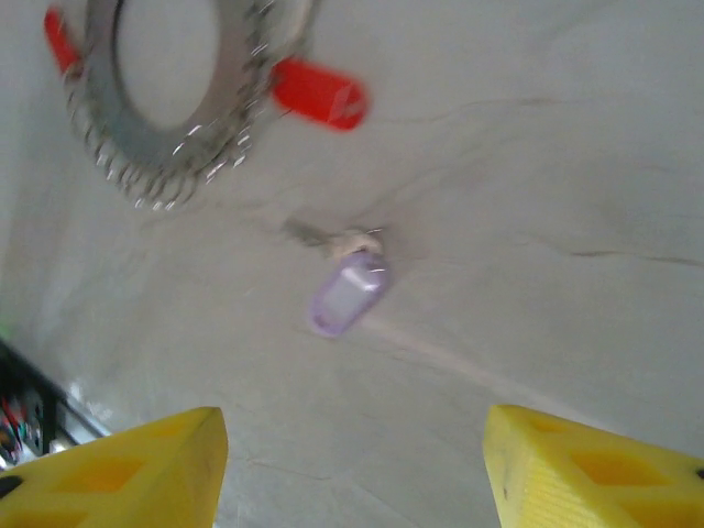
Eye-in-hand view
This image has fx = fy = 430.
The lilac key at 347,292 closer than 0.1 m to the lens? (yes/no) no
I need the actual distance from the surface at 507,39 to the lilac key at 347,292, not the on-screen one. Close to 0.115 m.
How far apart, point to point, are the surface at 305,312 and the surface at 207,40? My estimate is 0.145 m.
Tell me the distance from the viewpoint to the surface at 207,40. 0.216 m.
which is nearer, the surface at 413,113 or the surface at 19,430 The surface at 413,113 is the nearer one.
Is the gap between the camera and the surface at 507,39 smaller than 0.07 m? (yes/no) no
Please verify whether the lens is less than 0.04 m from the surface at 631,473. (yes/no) no
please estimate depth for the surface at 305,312 I'd say 0.212 m.
